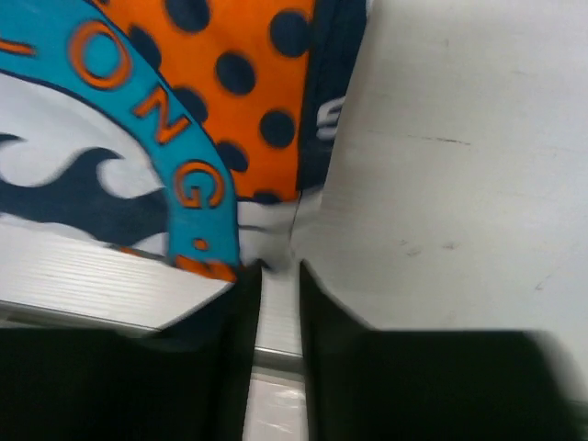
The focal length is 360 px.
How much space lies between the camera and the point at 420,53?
114mm

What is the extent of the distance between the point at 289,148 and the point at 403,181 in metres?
0.051

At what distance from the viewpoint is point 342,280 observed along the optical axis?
0.605 feet

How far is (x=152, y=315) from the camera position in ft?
0.750

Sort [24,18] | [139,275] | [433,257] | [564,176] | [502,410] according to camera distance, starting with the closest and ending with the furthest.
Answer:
1. [502,410]
2. [24,18]
3. [564,176]
4. [433,257]
5. [139,275]

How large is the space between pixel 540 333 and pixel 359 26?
7.03 inches

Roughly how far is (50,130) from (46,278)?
137mm

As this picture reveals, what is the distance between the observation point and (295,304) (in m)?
0.201

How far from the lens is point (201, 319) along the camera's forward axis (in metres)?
0.085

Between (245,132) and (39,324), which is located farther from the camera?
(39,324)

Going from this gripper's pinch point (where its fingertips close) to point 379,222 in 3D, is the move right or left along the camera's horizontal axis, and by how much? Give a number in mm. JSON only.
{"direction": "right", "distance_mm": 44}

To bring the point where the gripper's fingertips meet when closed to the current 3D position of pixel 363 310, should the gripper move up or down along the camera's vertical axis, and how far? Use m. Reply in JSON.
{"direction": "down", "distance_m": 0.030}

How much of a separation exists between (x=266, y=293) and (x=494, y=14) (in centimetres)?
15.6

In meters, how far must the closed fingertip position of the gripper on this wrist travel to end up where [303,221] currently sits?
0.026

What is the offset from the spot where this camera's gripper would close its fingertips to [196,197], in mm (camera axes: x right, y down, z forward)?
(-29, -27, -19)

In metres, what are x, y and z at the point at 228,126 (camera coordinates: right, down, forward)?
(-0.021, -0.032, 0.116)

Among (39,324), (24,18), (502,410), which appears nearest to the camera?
(502,410)

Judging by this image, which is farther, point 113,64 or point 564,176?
point 564,176

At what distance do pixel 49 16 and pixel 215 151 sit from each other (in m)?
0.062

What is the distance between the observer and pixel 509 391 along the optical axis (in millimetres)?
30

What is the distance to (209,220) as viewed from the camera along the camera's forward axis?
0.136 m

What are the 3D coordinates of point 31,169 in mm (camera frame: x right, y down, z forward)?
(-98, -21, 133)

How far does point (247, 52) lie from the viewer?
0.105 meters

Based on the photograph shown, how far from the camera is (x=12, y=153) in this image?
0.131 metres

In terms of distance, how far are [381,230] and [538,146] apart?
6.6 centimetres

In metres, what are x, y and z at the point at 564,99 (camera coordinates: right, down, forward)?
(0.089, -0.042, 0.117)

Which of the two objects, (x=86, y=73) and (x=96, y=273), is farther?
(x=96, y=273)
